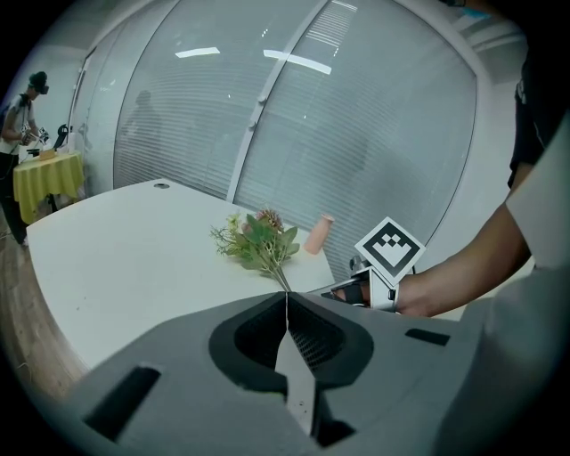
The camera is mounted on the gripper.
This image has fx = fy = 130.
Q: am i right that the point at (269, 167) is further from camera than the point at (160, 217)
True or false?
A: True
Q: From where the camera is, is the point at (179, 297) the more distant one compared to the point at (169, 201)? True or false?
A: False
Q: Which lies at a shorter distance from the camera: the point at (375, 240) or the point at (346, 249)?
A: point at (375, 240)
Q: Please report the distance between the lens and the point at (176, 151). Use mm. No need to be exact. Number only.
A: 483
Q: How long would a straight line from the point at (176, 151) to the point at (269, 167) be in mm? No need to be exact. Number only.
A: 465
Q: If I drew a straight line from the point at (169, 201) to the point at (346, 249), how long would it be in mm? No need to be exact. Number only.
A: 760
